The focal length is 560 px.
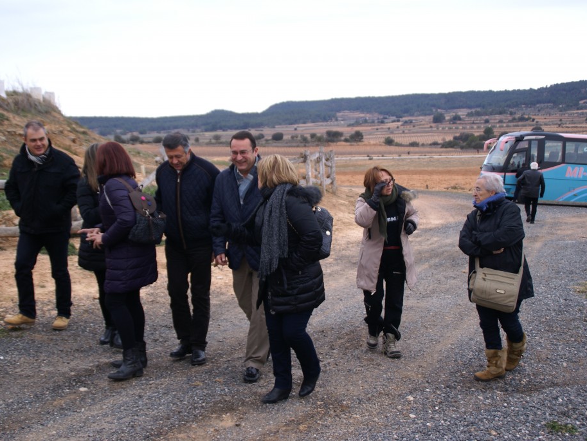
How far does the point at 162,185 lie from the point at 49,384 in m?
1.94

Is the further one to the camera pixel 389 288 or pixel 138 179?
pixel 138 179

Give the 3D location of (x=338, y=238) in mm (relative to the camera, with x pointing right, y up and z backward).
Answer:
(1064, -426, -13358)

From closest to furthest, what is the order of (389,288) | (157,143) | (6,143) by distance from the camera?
1. (389,288)
2. (6,143)
3. (157,143)

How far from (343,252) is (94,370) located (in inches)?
290

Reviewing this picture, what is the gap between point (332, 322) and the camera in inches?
262

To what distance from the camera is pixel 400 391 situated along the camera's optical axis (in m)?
4.58

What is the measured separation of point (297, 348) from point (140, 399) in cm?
130

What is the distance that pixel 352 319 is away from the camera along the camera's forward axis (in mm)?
6794

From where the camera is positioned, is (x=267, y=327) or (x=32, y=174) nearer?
(x=267, y=327)

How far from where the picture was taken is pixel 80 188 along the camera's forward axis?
17.2 feet

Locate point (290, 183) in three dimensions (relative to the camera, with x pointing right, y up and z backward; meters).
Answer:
(-0.02, 0.28, -4.23)

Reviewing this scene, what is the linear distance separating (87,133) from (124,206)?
1926cm

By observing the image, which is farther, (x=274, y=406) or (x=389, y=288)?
(x=389, y=288)

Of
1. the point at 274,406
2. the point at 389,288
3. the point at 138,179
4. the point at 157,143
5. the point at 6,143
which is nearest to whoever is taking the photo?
the point at 274,406

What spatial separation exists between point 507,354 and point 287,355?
2003 millimetres

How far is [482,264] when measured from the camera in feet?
15.7

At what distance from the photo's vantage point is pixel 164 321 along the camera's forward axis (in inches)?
269

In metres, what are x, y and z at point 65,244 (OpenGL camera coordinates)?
(-2.43, -0.26, -5.98)

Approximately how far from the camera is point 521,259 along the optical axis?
4715 millimetres

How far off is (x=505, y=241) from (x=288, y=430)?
2.26m

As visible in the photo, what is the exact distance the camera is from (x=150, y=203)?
478cm

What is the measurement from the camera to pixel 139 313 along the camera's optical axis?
16.5ft
